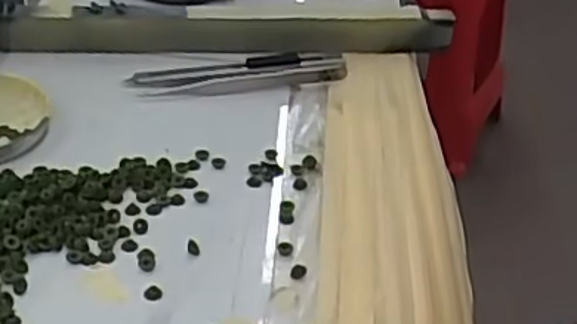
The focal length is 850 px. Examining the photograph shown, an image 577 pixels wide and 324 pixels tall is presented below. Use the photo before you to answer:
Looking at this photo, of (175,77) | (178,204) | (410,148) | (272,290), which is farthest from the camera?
(175,77)

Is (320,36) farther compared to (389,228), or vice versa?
(320,36)

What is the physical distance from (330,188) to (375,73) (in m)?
0.140

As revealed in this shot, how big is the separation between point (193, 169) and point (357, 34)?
0.541ft

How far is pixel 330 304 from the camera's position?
13.88 inches

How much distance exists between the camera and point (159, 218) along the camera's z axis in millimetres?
393

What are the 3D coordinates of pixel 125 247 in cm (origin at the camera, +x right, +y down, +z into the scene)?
(-7.2, 3.7, 37.4)

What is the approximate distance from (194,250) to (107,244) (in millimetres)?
39

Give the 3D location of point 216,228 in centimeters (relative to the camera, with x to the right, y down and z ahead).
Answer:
(-3.3, 3.0, 39.3)

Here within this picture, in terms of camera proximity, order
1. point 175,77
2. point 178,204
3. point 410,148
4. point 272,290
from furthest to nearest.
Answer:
point 175,77
point 410,148
point 178,204
point 272,290

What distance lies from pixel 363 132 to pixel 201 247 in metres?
0.121

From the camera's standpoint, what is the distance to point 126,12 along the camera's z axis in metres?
0.506

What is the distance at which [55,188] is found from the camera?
39.3 cm

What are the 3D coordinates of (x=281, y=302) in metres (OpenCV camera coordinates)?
(-0.003, 0.058, 0.358)

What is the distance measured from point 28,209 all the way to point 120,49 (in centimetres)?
16.9

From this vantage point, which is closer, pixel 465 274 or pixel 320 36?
pixel 465 274

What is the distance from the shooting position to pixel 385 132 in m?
0.458

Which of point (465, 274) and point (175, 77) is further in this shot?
point (175, 77)

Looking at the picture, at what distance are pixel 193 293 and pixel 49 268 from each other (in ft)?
0.203

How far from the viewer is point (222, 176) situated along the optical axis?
0.424 meters

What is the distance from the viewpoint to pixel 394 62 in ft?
1.771

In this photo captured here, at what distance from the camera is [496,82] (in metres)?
1.971

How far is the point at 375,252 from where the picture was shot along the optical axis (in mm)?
376
